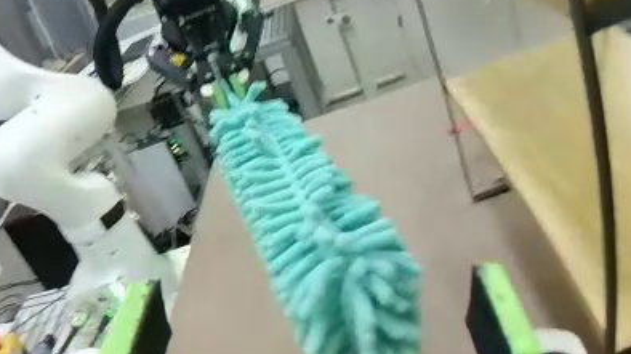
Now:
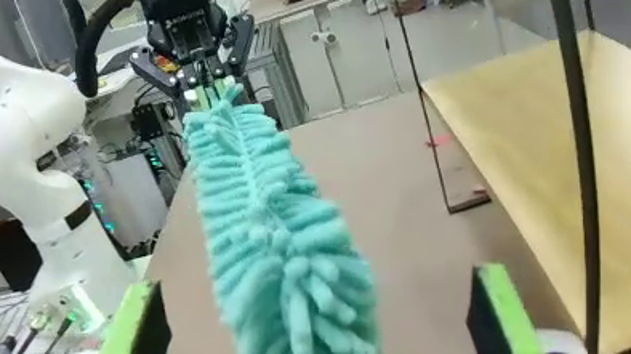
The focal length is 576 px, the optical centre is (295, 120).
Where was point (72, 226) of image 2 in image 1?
[108, 225]
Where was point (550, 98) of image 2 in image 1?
[568, 95]
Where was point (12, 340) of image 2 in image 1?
[51, 338]
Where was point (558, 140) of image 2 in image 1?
[577, 139]
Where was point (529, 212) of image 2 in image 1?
[552, 212]
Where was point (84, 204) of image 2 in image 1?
[118, 203]
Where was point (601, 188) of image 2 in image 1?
[618, 188]
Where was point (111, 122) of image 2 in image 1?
[131, 111]
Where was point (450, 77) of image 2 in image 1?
[474, 74]
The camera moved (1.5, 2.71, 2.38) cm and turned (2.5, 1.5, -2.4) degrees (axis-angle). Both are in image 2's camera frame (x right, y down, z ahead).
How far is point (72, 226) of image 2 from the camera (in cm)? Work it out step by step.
In image 1: (108, 225)
Lens distortion: too large to triangulate
Estimated depth ≈ 83.1 cm
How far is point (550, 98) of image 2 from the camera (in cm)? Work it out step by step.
In image 1: (568, 95)
Lens distortion: too large to triangulate
Estimated depth ≈ 45.3 cm
